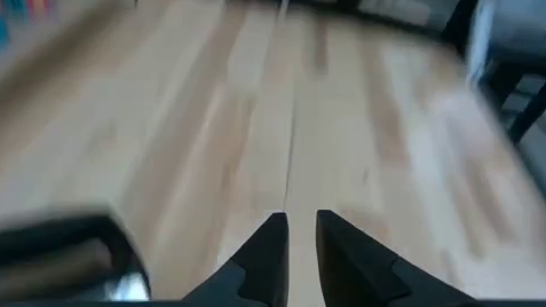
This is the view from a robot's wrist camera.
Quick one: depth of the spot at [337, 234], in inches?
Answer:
About 3.5 inches
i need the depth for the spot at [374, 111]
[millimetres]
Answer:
About 458 millimetres
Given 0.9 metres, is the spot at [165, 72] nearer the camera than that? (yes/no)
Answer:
Yes
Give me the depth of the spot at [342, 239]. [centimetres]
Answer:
About 8.4 centimetres
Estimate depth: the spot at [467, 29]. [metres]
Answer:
About 0.685 metres
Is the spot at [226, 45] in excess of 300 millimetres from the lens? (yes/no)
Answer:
Yes
